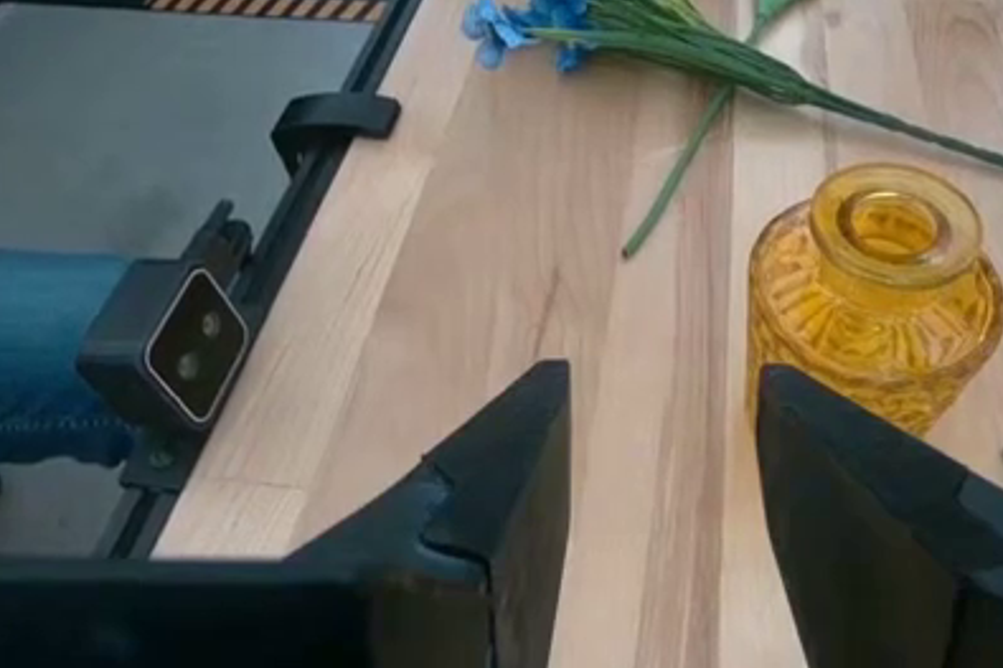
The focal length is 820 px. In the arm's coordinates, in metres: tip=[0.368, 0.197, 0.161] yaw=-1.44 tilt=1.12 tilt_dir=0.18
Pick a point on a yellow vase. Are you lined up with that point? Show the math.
Yellow vase: pixel (874, 295)
Going straight down, the gripper lands: below the image
Gap right in the image ≈ 0.057 m
Gap up in the image ≈ 0.077 m
Image right, in the arm's axes = (cos(yaw), sin(yaw)) = (cos(-1.44), sin(-1.44)) = (0.130, -0.991)
Image up, in the arm's axes = (-sin(yaw), cos(yaw)) = (0.991, 0.130)
Move = gap right × image right + gap up × image up = 0.057 × (0.130, -0.991) + 0.077 × (0.991, 0.130) = (0.084, -0.046) m
Goal = tip + move = (0.368, 0.197) + (0.084, -0.046) = (0.452, 0.151) m
Length of the move = √(0.084² + (-0.046)²) = 0.096 m
Lined up (within 0.02 m)? 0.096 ≥ 0.02, so no
